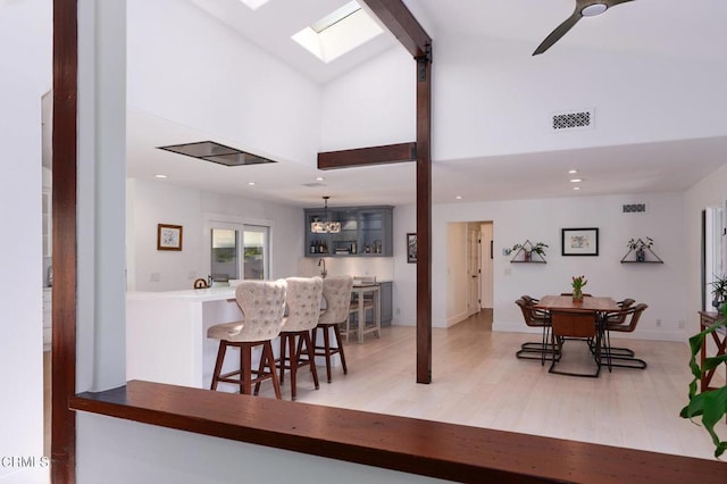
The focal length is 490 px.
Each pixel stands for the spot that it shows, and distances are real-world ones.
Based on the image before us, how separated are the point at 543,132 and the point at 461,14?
53.1 inches

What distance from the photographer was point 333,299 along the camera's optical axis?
5109 mm

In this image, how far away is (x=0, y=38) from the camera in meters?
2.62

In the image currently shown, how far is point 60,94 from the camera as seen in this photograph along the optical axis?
60.8 inches

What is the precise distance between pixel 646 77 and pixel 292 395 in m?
4.21

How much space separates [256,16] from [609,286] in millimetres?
6772

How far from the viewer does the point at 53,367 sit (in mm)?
1538

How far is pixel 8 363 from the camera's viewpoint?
2.73 metres

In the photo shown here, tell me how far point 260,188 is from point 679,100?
16.5ft

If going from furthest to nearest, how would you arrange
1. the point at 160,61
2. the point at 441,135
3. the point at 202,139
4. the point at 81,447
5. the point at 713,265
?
the point at 713,265 → the point at 441,135 → the point at 202,139 → the point at 160,61 → the point at 81,447

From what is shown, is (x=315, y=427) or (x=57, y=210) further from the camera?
(x=57, y=210)

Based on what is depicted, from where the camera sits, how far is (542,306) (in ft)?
19.4

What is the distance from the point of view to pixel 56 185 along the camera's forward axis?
155 cm

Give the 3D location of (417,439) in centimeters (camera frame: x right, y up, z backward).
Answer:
(12, -45, -112)

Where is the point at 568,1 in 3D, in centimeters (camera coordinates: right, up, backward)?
(164, 192, -390)

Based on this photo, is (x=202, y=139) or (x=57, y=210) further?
(x=202, y=139)

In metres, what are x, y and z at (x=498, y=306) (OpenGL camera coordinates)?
(2.39, -1.14, -8.65)

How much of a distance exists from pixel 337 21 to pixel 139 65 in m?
2.47

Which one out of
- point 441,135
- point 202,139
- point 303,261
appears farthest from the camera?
point 303,261

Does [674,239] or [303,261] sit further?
[303,261]

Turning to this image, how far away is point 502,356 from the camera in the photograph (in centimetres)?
643

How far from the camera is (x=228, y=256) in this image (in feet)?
25.2

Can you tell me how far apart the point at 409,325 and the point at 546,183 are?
12.7 ft
